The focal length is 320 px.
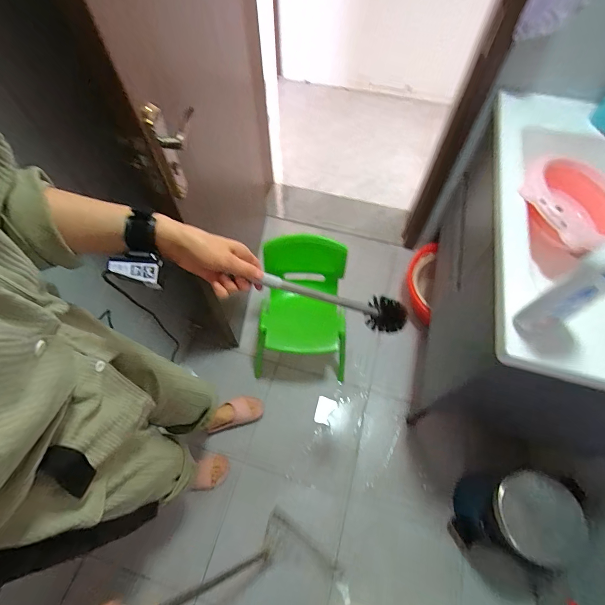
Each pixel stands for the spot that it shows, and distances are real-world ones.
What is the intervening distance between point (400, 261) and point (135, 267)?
1.381m

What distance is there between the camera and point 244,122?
3.836ft

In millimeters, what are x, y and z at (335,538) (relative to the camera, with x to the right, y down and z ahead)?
(113, 809, 1108)

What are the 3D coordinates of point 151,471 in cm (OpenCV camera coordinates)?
(-29.1, 32.6, 62.3)

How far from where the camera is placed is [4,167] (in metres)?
0.333

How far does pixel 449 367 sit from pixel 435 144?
135.9cm

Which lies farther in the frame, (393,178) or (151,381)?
(393,178)

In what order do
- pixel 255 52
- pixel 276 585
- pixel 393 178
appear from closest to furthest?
pixel 276 585 < pixel 255 52 < pixel 393 178

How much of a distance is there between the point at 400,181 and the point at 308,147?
2.217 ft

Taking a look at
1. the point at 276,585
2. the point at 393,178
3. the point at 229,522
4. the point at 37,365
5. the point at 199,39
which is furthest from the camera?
the point at 393,178

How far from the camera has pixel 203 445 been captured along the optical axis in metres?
1.235

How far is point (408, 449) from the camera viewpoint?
1239 millimetres

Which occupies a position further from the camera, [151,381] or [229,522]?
[229,522]

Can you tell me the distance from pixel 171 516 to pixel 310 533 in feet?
1.709

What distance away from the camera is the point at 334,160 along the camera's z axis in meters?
2.049

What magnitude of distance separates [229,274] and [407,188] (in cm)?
170.9

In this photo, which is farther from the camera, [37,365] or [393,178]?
[393,178]

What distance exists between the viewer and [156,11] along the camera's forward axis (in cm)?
92.4

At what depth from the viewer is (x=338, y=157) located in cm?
205.4

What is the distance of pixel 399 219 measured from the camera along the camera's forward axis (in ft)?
5.614

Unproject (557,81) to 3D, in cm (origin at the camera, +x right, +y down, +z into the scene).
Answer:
(83.2, -72.2, 105.7)

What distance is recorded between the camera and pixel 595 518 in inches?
32.10

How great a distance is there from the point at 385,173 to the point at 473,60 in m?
0.672
